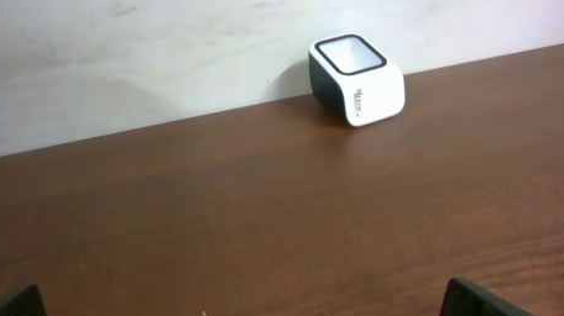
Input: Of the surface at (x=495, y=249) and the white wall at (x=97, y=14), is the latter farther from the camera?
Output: yes
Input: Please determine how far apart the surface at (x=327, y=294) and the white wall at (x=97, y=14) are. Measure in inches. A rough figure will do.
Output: 18
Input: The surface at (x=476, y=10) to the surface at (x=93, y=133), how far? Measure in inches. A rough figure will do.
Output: 25
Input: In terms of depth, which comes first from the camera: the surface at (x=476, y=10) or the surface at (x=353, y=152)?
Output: surface at (x=353, y=152)
